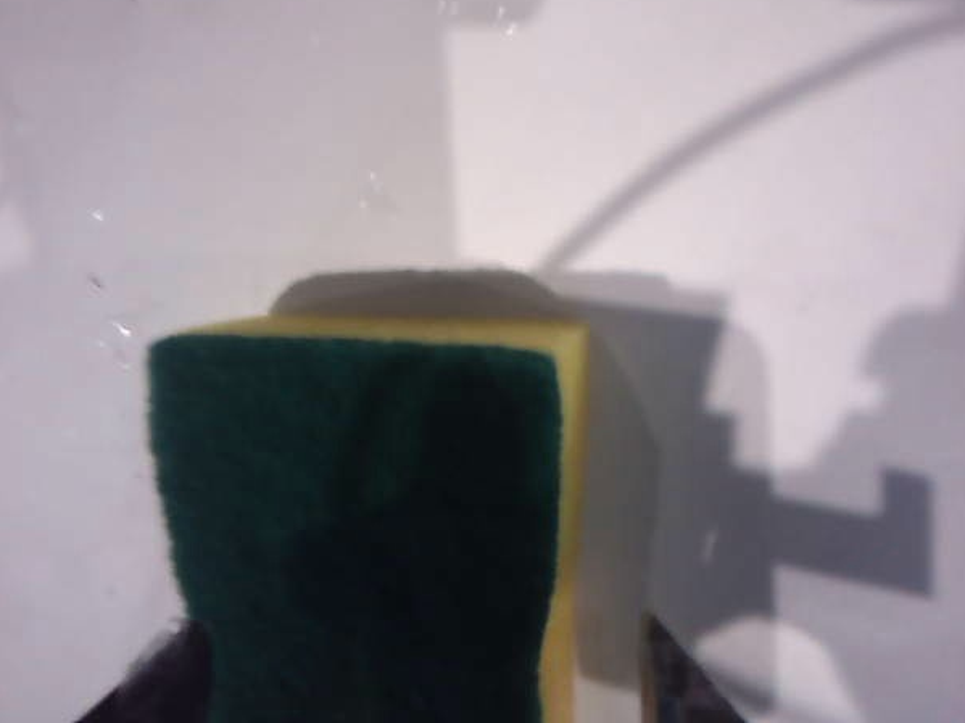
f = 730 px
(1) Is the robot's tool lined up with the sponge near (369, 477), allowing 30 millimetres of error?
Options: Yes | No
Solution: Yes
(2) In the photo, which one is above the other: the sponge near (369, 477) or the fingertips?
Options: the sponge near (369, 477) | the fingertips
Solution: the sponge near (369, 477)
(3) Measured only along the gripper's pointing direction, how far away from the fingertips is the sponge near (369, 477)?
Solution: 1.8 centimetres
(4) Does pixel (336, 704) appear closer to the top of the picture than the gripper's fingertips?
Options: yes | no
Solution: no
